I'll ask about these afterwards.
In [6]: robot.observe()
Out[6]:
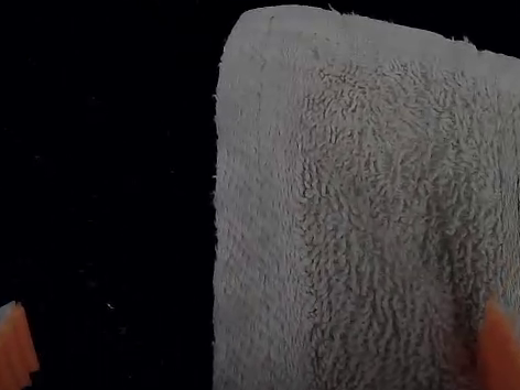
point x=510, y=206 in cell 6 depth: 12 centimetres
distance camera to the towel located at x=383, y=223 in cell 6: 12 centimetres
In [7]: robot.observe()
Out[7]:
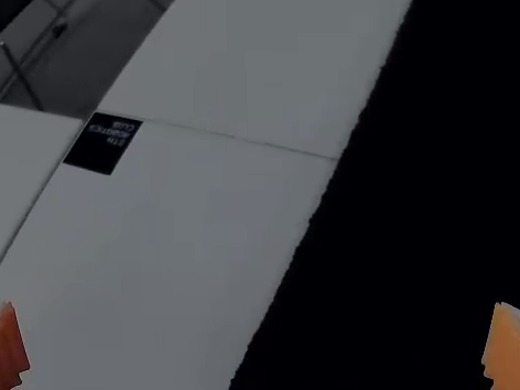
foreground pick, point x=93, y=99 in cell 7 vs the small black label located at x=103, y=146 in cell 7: The small black label located at x=103, y=146 in cell 7
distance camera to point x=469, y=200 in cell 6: 12 centimetres
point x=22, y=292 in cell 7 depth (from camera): 38 centimetres
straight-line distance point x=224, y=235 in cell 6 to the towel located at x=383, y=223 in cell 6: 3 centimetres
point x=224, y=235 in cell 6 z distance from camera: 12 centimetres
